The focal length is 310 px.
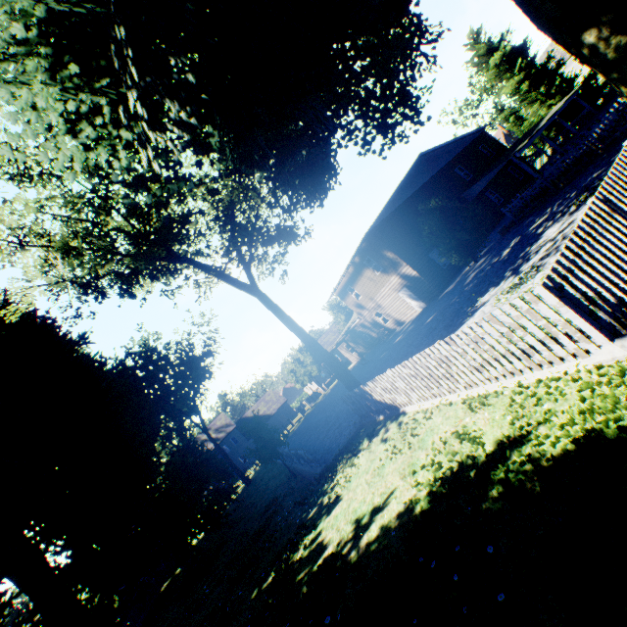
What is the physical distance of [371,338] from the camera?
3344 cm

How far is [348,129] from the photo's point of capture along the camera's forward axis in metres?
14.3

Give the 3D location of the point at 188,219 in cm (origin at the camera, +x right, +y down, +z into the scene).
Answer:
(-971, -727, 2436)

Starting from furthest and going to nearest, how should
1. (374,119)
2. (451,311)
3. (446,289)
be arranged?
(446,289), (451,311), (374,119)

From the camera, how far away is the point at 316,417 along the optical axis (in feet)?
90.8

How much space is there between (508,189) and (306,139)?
74.3 feet

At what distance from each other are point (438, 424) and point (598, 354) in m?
3.46

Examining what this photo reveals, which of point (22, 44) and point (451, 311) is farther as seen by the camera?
point (451, 311)

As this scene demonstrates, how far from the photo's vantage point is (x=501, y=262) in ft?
46.8

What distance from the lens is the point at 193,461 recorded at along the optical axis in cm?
2158

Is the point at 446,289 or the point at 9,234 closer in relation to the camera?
the point at 9,234

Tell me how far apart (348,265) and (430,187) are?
9.84m

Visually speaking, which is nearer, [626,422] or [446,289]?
[626,422]

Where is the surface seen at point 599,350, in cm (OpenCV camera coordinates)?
(384, 49, 421)

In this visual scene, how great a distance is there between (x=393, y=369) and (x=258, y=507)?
1904 cm

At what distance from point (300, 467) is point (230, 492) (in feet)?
29.3

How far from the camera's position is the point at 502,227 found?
1912 cm

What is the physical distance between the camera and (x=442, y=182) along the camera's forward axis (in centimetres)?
2753

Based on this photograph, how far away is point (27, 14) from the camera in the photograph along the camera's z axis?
6.91 metres

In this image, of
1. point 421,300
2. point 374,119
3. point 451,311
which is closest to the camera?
point 374,119

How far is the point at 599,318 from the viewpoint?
418 cm

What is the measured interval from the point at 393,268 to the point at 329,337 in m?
49.4

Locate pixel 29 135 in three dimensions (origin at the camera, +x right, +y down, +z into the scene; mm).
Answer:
(-8510, -5335, 9406)
